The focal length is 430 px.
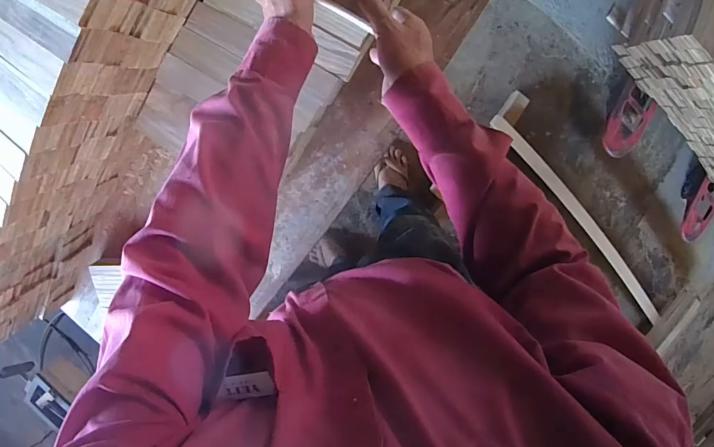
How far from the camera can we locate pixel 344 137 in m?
0.699

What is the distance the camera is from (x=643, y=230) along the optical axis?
4.762 feet

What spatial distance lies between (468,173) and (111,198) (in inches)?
27.17

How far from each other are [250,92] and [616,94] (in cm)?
146.8

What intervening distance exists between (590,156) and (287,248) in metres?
1.197

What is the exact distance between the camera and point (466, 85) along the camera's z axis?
137.1 centimetres

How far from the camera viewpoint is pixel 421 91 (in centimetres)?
41.4

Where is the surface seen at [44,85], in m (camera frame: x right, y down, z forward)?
(-0.353, -0.157, 0.379)

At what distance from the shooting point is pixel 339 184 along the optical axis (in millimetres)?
728

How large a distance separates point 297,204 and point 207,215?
40.5 centimetres

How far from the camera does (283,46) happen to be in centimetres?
39.2

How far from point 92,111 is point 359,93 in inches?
16.15

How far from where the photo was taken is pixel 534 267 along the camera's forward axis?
1.290 feet

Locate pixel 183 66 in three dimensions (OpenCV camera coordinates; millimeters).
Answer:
(-253, -235, 572)

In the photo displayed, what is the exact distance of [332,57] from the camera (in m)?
0.561

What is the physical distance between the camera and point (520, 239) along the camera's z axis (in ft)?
1.321

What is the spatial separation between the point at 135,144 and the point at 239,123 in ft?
1.444

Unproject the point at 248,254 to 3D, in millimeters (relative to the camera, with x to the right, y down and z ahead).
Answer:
(-97, 28, 379)
